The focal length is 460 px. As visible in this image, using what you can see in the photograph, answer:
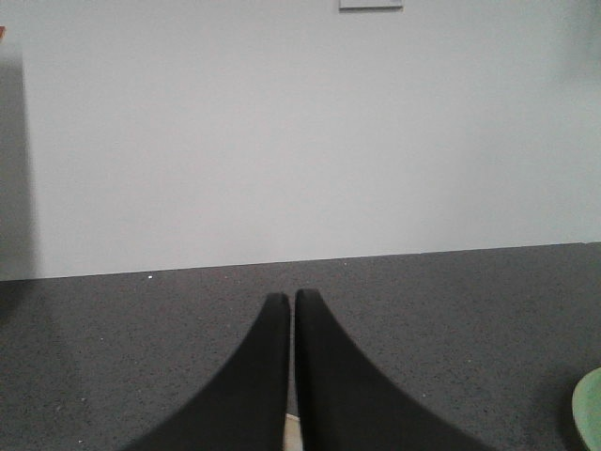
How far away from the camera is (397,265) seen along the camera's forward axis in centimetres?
70.2

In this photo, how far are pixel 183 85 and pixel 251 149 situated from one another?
12.3cm

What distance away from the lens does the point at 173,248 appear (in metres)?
0.700

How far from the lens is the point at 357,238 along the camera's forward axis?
2.375 feet

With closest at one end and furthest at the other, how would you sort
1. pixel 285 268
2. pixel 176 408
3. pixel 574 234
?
1. pixel 176 408
2. pixel 285 268
3. pixel 574 234

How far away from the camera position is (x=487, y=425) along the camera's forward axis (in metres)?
0.422

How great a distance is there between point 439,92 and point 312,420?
0.645 meters

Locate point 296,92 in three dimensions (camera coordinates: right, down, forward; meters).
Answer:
(0.008, -0.158, 0.632)

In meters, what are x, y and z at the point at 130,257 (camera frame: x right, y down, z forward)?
(-0.240, 0.074, 0.698)

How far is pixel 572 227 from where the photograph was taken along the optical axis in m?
0.756

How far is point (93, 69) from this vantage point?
597 millimetres

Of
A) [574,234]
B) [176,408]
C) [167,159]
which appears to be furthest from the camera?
[574,234]

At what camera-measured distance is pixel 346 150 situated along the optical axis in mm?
669

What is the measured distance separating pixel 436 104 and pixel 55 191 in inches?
21.39

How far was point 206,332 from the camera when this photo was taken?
55.7 cm

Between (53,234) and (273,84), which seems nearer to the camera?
(273,84)

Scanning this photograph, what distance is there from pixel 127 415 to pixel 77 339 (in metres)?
0.151

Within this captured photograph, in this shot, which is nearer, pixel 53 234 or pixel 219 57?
pixel 219 57

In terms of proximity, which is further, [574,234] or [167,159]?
[574,234]

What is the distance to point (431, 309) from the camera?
596 mm

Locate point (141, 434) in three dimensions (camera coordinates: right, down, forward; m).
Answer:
(-0.135, 0.204, 0.426)

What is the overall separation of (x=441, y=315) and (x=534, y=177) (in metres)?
0.289

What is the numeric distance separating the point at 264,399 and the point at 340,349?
2.0cm
